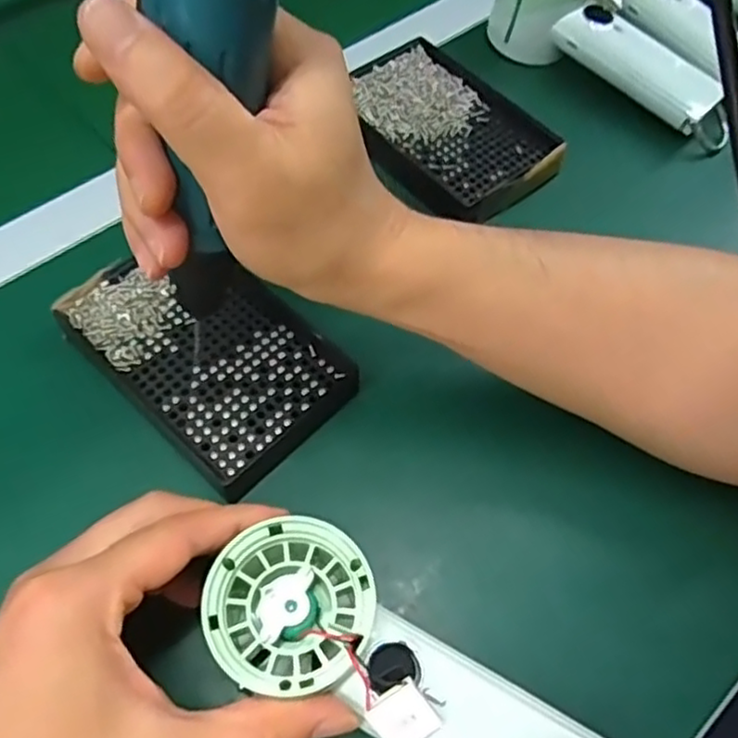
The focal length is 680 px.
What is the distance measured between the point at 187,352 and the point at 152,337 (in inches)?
0.83

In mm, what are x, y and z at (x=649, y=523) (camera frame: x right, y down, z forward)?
(131, 72, 316)

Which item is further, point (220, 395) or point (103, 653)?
point (220, 395)

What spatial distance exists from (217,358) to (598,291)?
0.621 feet

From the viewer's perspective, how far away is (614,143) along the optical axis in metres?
0.50

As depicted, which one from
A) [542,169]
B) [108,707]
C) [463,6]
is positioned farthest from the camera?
[463,6]

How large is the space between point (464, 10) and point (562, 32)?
84 millimetres

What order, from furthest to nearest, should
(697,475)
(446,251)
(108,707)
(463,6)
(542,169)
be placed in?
1. (463,6)
2. (542,169)
3. (697,475)
4. (446,251)
5. (108,707)

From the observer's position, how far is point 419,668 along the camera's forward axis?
0.25 metres

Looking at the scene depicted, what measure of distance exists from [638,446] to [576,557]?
6.0 centimetres

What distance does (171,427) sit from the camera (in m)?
0.33

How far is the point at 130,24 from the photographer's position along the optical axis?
188 millimetres

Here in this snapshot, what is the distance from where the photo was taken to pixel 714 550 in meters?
0.31

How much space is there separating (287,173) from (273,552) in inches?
5.68

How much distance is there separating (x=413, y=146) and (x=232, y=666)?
0.32 m

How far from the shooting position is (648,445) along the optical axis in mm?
311

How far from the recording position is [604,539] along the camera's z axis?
12.55 inches

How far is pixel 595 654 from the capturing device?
308 mm

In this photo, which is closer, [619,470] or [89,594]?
[89,594]

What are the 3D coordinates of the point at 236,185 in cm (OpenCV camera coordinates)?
(-4.0, -5.6, 20.6)

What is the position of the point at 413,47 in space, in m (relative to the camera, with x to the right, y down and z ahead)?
(0.031, -0.223, 0.470)

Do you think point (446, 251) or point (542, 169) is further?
point (542, 169)

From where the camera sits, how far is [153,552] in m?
0.23
